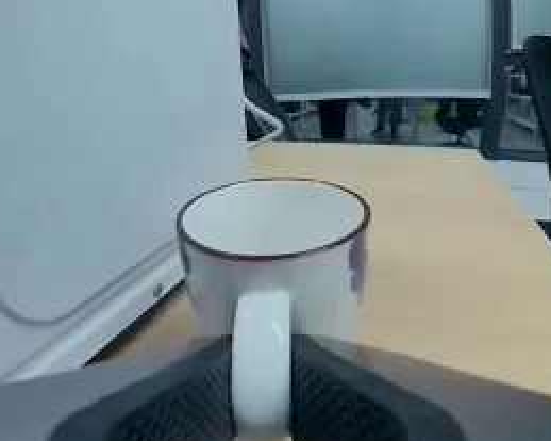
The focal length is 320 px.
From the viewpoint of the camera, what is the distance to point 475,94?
6.417ft

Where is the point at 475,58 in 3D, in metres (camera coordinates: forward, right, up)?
(1.859, 1.414, 1.085)

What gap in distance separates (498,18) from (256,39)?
5.921ft

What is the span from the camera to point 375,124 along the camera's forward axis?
2353mm

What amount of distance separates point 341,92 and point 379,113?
0.338 m

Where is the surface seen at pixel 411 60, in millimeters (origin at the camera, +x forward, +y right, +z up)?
(2027, 990, 1119)

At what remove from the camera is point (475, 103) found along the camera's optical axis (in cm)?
200.7

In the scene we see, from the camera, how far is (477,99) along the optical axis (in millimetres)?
1986

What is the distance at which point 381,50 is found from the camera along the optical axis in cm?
206.4

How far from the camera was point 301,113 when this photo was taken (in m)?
2.504

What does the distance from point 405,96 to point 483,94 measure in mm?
571

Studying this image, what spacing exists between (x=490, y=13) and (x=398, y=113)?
98.1 cm

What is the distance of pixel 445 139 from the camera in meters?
2.221

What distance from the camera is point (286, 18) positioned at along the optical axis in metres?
2.178
